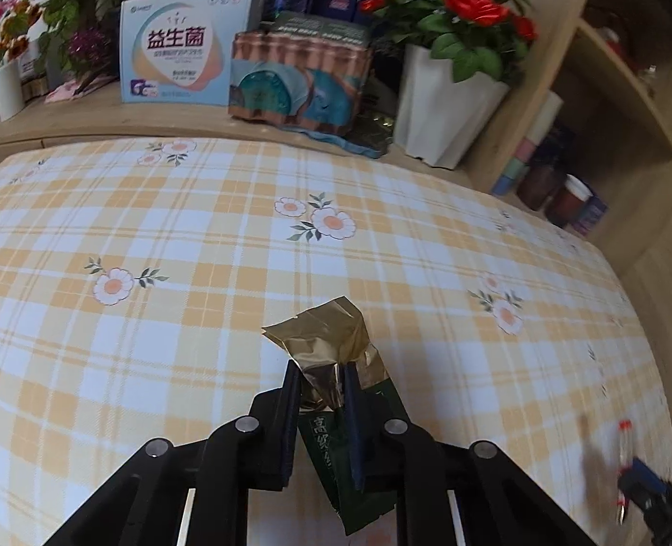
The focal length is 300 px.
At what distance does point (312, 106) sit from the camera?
383 mm

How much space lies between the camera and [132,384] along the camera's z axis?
0.122 metres

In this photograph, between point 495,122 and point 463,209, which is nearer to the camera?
point 463,209

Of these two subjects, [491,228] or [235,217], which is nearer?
[235,217]

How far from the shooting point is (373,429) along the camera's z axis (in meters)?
0.077

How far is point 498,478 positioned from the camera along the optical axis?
0.172 ft

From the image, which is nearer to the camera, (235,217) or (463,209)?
(235,217)

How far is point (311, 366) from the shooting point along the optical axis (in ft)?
0.391

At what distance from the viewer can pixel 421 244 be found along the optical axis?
0.859ft

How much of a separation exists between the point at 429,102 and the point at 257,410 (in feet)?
1.477

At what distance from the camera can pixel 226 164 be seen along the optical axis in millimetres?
270

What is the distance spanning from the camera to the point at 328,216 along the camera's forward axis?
0.252 meters

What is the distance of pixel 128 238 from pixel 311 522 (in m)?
0.220

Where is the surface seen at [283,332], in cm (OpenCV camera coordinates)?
(-2.4, 2.7, 13.3)

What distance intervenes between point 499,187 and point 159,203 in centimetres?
52.3

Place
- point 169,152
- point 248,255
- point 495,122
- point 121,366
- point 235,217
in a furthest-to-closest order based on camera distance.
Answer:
1. point 495,122
2. point 169,152
3. point 235,217
4. point 248,255
5. point 121,366

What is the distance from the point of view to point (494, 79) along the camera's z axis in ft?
0.869

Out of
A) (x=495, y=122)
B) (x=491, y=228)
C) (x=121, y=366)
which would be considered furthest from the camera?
(x=495, y=122)

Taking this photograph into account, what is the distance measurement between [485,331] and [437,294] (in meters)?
0.051

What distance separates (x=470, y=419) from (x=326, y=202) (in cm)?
21.0

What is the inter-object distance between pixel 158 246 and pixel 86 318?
0.243 ft

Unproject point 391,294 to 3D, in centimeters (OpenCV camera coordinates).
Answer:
(4.0, 1.6, 21.2)

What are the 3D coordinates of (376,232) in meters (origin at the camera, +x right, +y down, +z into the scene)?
(0.035, -0.035, 0.255)
